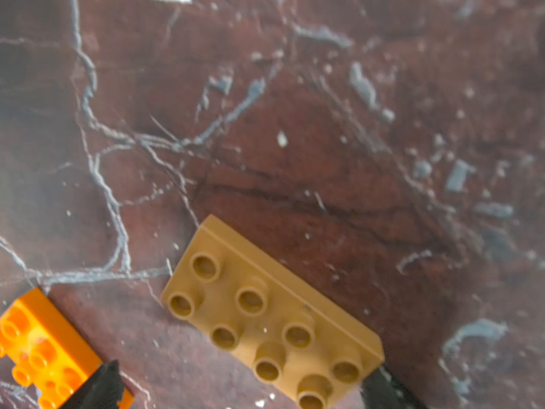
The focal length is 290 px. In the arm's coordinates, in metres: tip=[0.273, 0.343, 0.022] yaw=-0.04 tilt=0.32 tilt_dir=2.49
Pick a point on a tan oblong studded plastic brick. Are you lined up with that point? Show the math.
Tan oblong studded plastic brick: at (274, 329)
Where the gripper would land: (242, 373)
Gap right in the picture ~ 0.010 m
Gap up in the picture ~ 0.018 m
Picture right, in the arm's axes = (cos(yaw), sin(yaw)) = (cos(-0.04), sin(-0.04)) = (0.999, -0.040)
Picture up, in the arm's axes = (-sin(yaw), cos(yaw)) = (0.040, 0.999)
Move = gap right * picture right + gap up * picture up = 0.010 * (0.999, -0.040) + 0.018 * (0.040, 0.999) = (0.011, 0.018) m
Goal = tip + move = (0.273, 0.343) + (0.011, 0.018) = (0.284, 0.361) m
Distance to move = sqrt(0.011**2 + 0.018**2) = 0.021 m
Lined up (within 0.02 m)? 0.021 >= 0.02, so no
